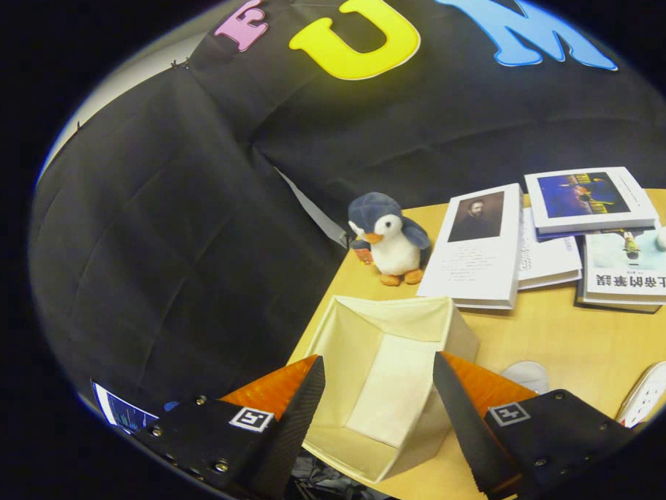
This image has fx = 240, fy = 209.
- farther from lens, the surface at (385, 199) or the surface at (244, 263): the surface at (244, 263)
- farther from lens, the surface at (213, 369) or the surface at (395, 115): the surface at (213, 369)
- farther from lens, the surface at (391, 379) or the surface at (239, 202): the surface at (239, 202)
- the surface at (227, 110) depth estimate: 769mm
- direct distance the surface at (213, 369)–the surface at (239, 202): 784mm
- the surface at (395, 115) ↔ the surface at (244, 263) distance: 786mm
